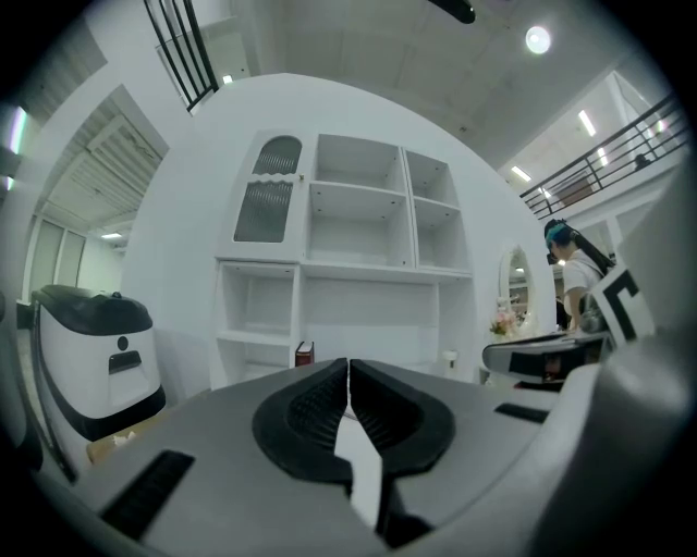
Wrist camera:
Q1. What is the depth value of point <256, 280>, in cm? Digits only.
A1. 72.2

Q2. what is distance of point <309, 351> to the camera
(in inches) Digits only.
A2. 19.8

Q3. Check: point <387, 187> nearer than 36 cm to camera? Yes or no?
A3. No.

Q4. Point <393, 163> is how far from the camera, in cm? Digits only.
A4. 74.4

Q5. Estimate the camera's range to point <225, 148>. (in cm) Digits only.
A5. 82.8

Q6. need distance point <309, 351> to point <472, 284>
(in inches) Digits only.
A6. 27.4

